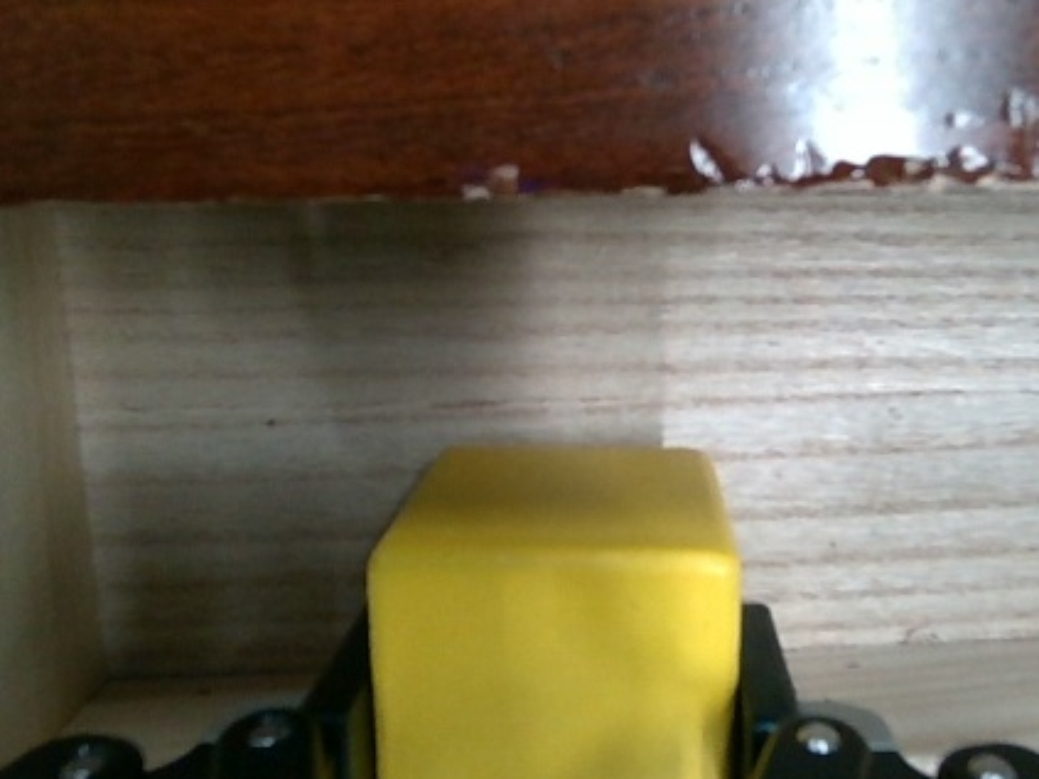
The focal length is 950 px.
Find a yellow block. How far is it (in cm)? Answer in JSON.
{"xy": [551, 586], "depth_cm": 12.6}
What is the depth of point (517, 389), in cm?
19.0
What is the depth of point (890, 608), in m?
0.201
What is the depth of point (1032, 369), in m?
0.196
